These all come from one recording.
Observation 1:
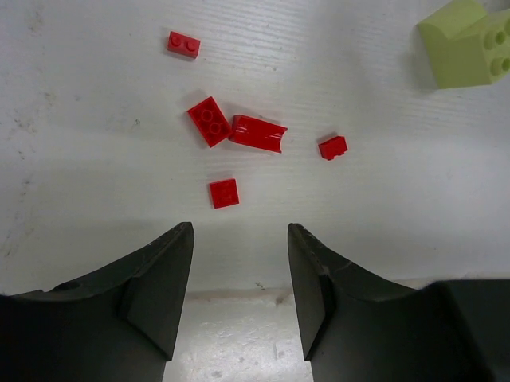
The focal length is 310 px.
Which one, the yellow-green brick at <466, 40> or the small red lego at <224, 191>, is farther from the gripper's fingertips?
the yellow-green brick
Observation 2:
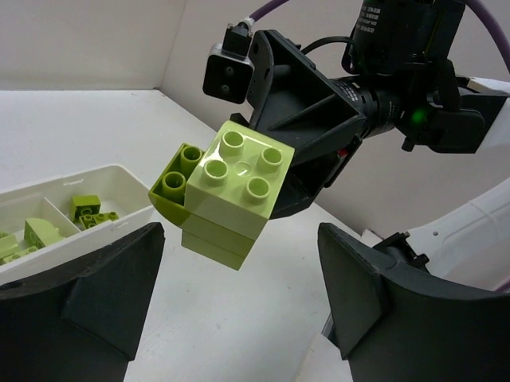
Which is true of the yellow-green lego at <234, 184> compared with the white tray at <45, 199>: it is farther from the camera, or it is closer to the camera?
closer
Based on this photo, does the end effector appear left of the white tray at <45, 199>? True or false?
false
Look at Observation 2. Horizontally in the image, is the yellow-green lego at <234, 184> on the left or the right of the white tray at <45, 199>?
right
